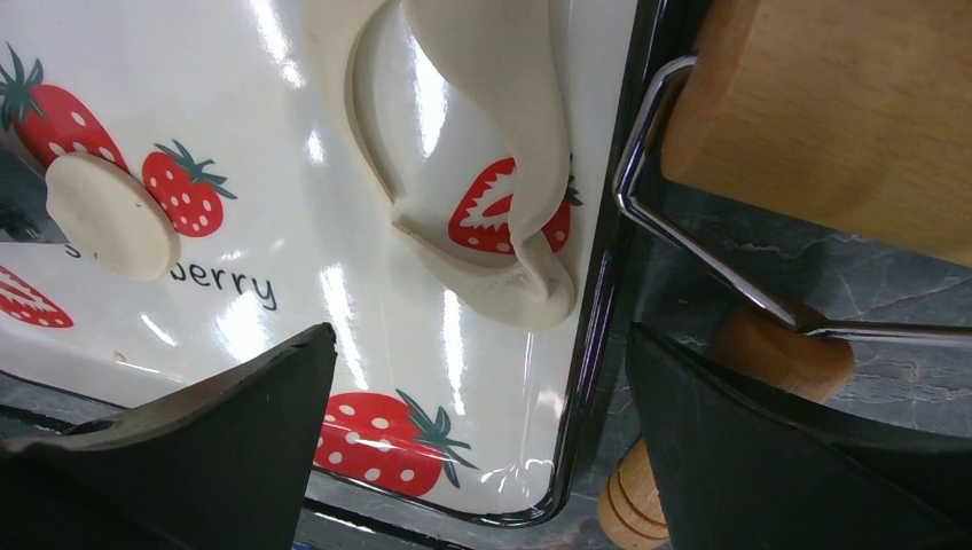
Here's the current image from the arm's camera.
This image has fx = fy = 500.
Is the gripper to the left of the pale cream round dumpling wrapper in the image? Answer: no
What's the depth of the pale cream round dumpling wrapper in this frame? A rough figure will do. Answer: 19 centimetres
